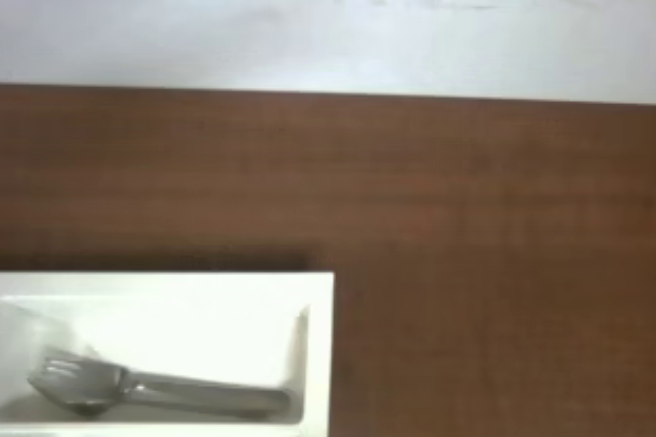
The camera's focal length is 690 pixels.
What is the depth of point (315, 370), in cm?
49.3
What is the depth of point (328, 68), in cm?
61.7
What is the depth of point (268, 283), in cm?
51.9
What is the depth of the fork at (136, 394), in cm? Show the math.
Physical span ≈ 19.2 cm
Opposite edges: (28, 376), (269, 417)
Apparent span = √((269 − 28)² + (417 − 376)²) = 244 px
Depth = focal length × physical span ÷ apparent span = 690 × 19.2 ÷ 244 = 54.3 cm
